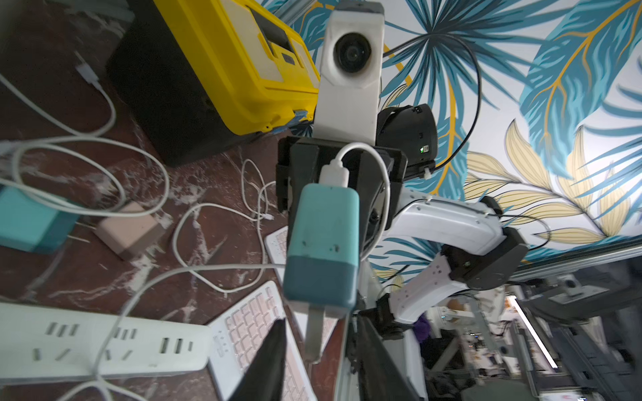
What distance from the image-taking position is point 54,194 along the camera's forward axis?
0.688 ft

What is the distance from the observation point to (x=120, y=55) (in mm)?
267

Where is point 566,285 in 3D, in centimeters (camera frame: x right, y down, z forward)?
(80.6, 26.3, 73.1)

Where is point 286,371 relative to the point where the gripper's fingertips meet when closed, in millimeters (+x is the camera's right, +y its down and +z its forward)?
(-54, 210, 268)

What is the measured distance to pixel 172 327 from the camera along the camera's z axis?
0.23m

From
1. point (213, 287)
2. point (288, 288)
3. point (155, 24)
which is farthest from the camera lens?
point (213, 287)

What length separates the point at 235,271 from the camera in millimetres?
352

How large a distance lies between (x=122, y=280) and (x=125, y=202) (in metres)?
0.08

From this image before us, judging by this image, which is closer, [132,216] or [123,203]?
[132,216]

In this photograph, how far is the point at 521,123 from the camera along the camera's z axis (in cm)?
60.8

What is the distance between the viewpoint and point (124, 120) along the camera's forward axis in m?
0.29

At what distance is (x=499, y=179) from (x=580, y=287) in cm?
42.8

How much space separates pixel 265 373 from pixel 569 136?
2.893 feet

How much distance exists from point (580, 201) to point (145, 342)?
1.01 m

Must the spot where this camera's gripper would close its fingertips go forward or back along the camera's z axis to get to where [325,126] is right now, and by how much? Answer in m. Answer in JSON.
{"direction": "forward", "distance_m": 0.064}

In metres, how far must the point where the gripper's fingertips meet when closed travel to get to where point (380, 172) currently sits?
0.09

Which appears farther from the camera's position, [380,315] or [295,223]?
[380,315]

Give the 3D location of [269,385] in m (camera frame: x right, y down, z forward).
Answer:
(-0.015, 0.050, 0.065)

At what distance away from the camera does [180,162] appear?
1.013 ft

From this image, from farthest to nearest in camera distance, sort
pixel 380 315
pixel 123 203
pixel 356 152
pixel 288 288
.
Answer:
pixel 380 315, pixel 123 203, pixel 356 152, pixel 288 288

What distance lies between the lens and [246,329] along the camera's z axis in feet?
1.07

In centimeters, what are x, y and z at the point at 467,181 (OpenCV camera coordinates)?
(46.0, -5.2, 69.9)

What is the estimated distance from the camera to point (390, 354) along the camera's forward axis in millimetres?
763

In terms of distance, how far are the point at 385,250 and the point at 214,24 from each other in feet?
2.73

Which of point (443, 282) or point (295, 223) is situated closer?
point (295, 223)

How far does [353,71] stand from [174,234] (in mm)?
282

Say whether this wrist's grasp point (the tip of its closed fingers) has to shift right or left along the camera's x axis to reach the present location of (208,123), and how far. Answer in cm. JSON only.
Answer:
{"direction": "left", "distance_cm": 12.6}
